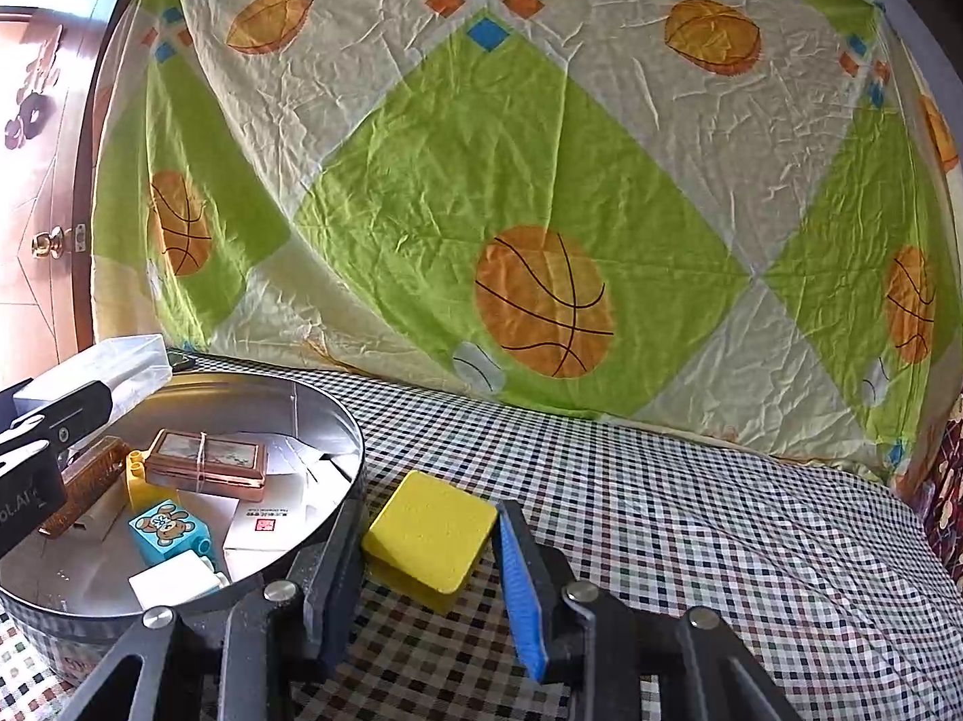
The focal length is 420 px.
Prompt: narrower than 1.2 centimetres, the yellow sponge block at 424,544? Reply YES or NO.
Response: NO

Prompt: Between the basketball-print sheet at 647,179 and the yellow sponge block at 424,544, which is nearer the lens? Use a full sentence.
Response: In the comparison between the yellow sponge block at 424,544 and the basketball-print sheet at 647,179, the closer to the camera is the yellow sponge block.

